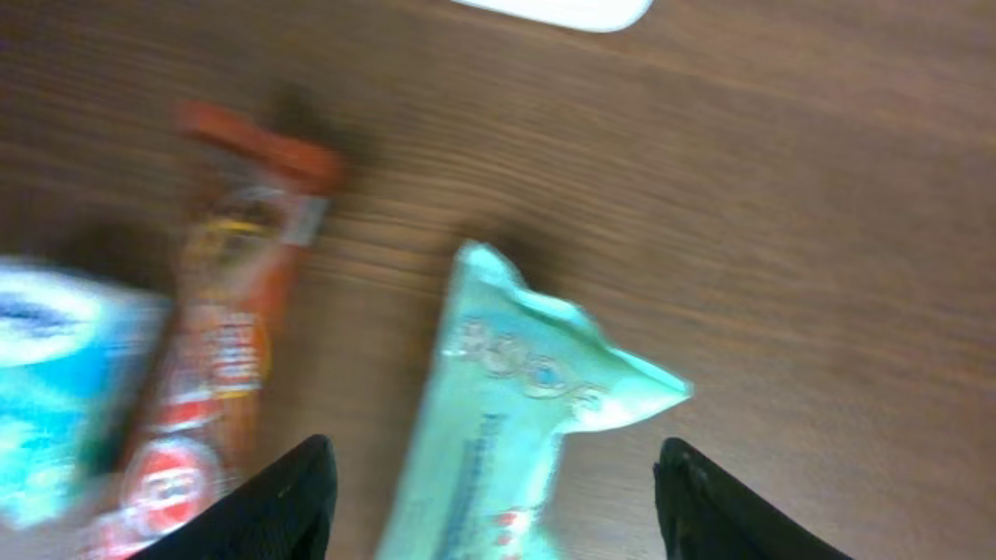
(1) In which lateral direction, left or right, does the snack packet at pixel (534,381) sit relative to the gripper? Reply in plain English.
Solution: To center on the snack packet at pixel (534,381), the arm must translate right.
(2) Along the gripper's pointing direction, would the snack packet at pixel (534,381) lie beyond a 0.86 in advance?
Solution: yes
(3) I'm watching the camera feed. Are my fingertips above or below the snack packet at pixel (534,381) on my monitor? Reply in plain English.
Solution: The fingertips appear below the snack packet at pixel (534,381) in the 2D image.
